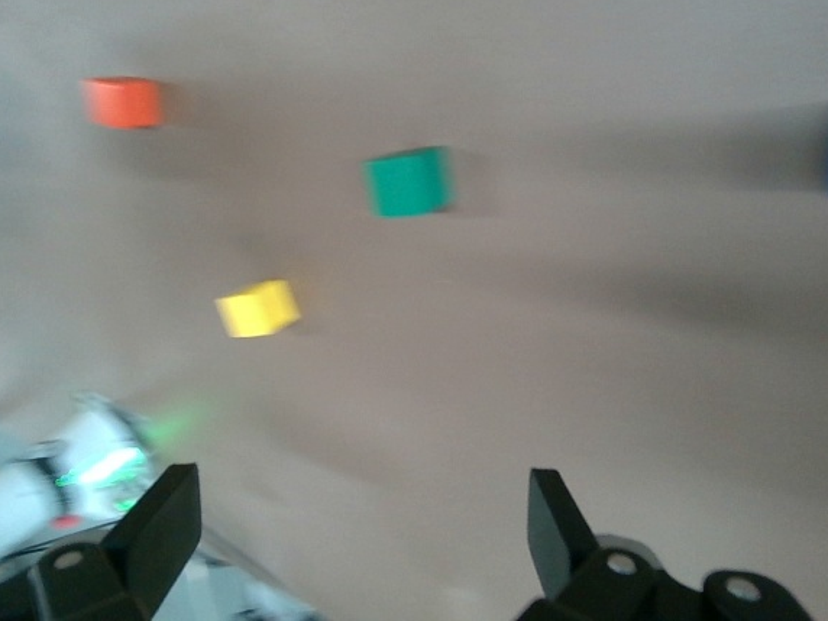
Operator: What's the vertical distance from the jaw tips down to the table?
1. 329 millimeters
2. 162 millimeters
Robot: 1
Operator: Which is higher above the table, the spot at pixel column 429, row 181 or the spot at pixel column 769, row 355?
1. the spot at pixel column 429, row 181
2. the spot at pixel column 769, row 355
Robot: 1
